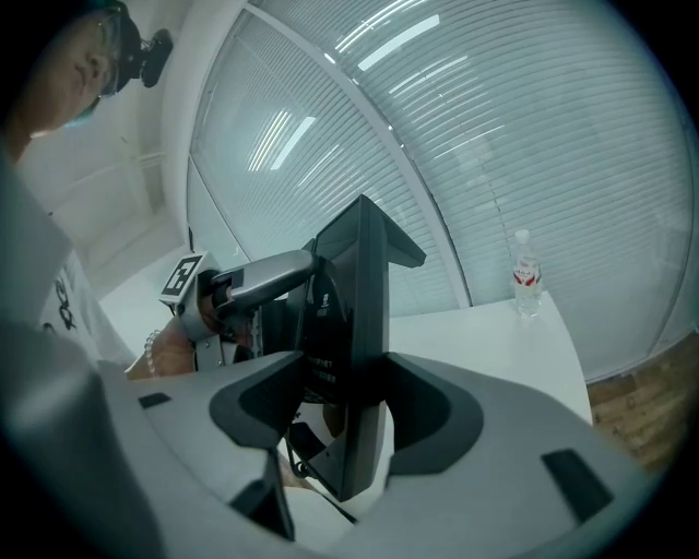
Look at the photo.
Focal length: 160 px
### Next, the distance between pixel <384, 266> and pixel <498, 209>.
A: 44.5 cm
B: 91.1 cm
A

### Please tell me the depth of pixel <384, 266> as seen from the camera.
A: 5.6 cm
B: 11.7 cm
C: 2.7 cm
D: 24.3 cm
B

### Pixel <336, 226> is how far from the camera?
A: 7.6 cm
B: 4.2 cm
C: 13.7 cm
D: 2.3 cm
C

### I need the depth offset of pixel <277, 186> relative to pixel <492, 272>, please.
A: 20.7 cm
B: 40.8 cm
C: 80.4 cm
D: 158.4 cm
A

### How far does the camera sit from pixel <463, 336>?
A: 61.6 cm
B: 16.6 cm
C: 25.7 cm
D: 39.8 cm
D

